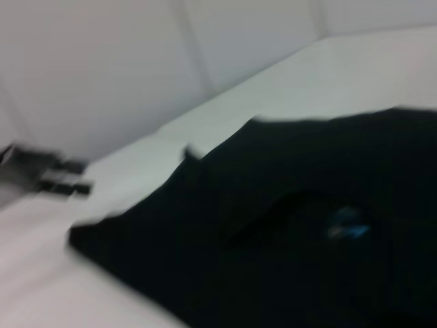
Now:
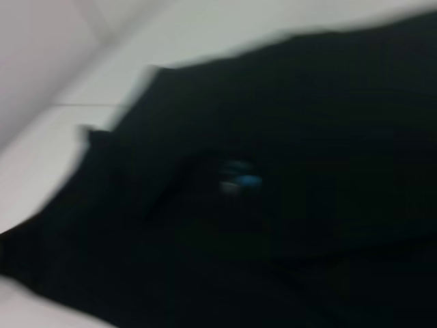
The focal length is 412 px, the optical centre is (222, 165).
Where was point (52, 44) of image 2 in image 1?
[195, 79]
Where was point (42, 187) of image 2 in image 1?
[151, 189]
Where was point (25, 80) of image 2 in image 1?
[161, 103]
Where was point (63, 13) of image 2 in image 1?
[215, 57]
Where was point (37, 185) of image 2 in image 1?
[146, 186]
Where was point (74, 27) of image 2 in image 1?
[218, 72]
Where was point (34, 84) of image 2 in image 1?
[167, 108]
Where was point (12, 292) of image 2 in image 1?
[95, 268]
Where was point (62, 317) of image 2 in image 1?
[139, 305]
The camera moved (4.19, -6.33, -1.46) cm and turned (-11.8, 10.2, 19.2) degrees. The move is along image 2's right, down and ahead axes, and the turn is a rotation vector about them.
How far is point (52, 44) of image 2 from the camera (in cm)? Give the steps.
In image 1: (195, 79)
Lens distortion: small
Without the rotation = (195, 79) rotated by (11.8, -10.2, -19.2) degrees = (71, 10)
Disparity in y = 10 - 44 = -34 px
Pixels from centre = 10 - 165 = -155 px
Depth = (focal length · move down - pixels from centre · move ahead) / disparity = (412 · (-6.33) - (-155) · (-1.46)) / (-34) = (-2607.96 - 226.3) / (-34) = -2834.26 / (-34) = 83.4 cm
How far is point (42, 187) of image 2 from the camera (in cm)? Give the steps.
In image 1: (151, 189)
Lens distortion: small
Without the rotation = (151, 189) rotated by (11.8, -10.2, -19.2) degrees = (71, 140)
Disparity in y = 140 - 187 = -47 px
Pixels from centre = 140 - 165 = -25 px
Depth = (focal length · move down - pixels from centre · move ahead) / disparity = (412 · (-6.33) - (-25) · (-1.46)) / (-47) = (-2607.96 - 36.5) / (-47) = -2644.46 / (-47) = 56.3 cm
